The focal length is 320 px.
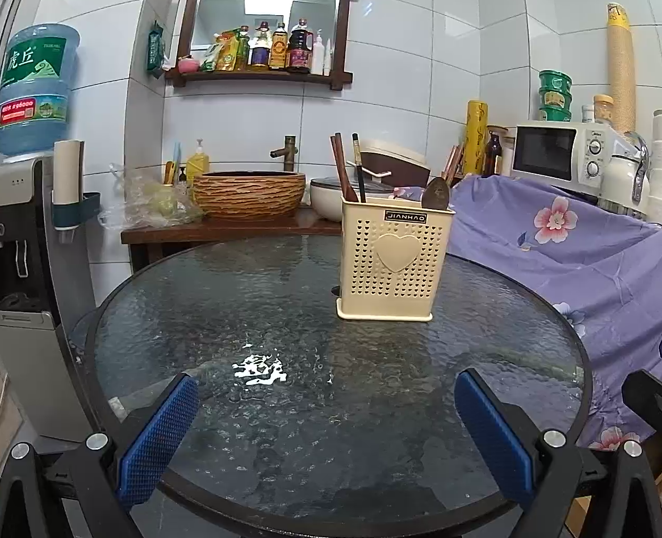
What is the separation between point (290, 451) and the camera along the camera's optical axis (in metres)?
0.218

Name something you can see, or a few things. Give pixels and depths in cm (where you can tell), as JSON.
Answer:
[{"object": "woven basin", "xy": [250, 194], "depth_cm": 90.4}, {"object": "round glass table", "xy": [276, 453]}, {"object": "purple floral cloth", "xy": [590, 254], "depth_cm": 65.0}, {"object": "white microwave", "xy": [558, 152], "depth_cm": 86.2}, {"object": "spoon", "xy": [438, 194], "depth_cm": 39.9}, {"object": "water dispenser", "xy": [20, 243]}]

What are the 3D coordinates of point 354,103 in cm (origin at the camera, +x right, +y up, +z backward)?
(10.3, 72.7, -127.7)

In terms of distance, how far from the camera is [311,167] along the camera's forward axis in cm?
133.7

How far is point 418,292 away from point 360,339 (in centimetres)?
10.4

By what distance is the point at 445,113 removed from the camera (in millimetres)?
1370

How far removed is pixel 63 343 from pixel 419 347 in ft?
3.045

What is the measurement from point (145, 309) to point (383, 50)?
1419 millimetres

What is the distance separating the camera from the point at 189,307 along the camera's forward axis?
42.9cm

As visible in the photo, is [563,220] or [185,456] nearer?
[185,456]

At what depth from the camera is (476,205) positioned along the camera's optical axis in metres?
1.136

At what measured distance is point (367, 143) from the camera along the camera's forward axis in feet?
3.939

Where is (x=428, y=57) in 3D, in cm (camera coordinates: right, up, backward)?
(47.1, 102.3, -125.4)

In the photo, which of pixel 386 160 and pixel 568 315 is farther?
pixel 386 160

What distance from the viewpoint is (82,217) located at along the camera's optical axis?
0.667 meters

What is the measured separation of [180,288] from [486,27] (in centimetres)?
181.4

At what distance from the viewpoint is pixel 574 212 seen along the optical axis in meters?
0.737
